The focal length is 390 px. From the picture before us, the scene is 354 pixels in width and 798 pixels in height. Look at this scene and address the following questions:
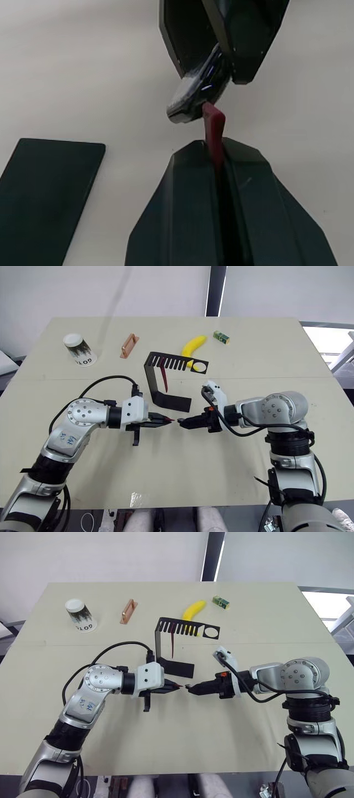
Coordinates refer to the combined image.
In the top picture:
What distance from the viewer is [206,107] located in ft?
0.31

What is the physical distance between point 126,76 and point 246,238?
179 millimetres

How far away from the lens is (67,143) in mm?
215

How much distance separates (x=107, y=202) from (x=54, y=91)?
0.09 meters

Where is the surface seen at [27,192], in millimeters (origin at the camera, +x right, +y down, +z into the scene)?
(-80, 32, 206)

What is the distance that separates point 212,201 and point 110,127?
0.499ft

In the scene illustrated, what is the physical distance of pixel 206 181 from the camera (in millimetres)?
72

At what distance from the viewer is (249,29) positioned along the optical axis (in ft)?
0.33

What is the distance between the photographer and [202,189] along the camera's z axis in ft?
0.23

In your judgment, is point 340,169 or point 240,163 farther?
point 340,169

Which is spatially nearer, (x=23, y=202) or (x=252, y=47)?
(x=252, y=47)

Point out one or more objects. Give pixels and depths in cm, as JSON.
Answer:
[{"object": "dark red strap", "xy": [211, 126], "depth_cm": 8.1}]

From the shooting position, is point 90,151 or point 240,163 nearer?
point 240,163

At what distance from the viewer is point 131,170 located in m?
0.19

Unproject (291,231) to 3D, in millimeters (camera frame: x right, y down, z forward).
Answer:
(19, 16, 65)

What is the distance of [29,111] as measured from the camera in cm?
23.9

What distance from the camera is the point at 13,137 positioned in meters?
0.23
